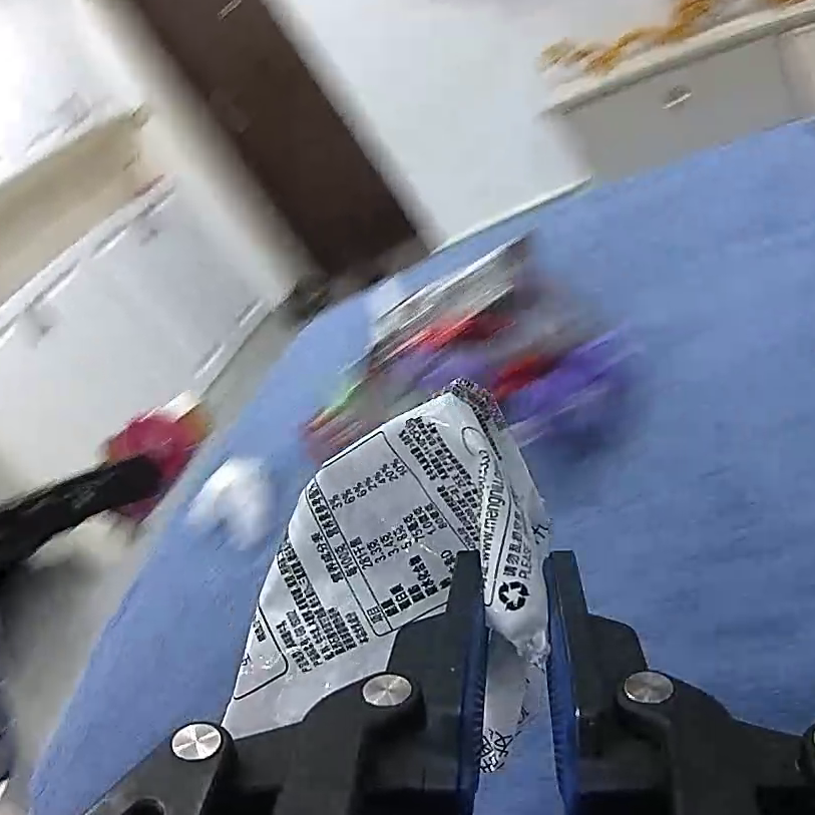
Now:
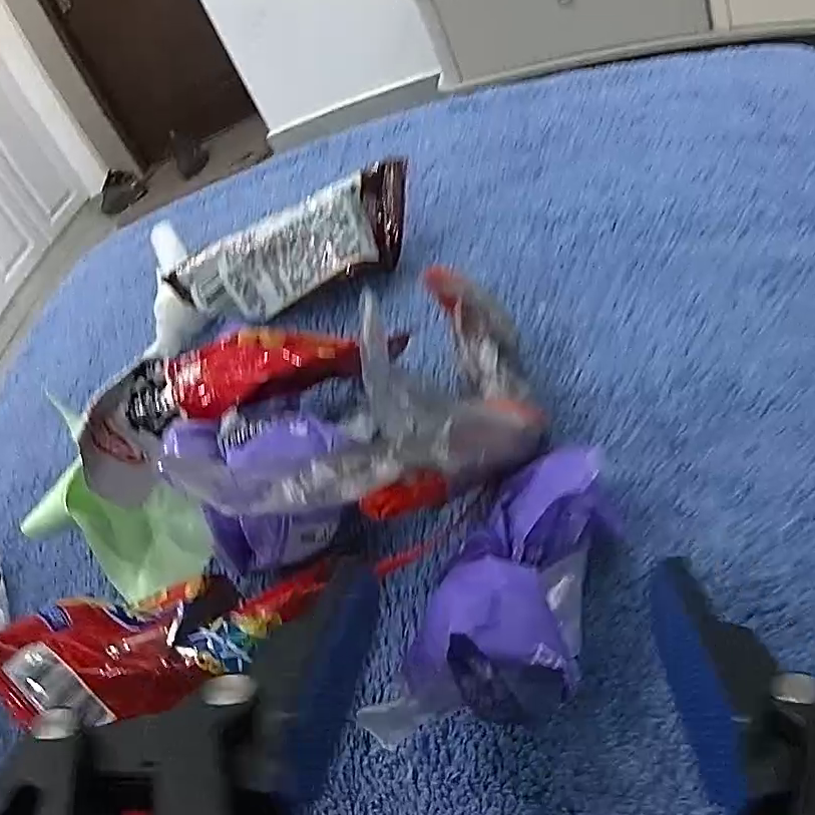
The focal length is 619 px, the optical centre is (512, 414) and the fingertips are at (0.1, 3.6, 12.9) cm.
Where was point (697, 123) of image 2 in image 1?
[714, 210]
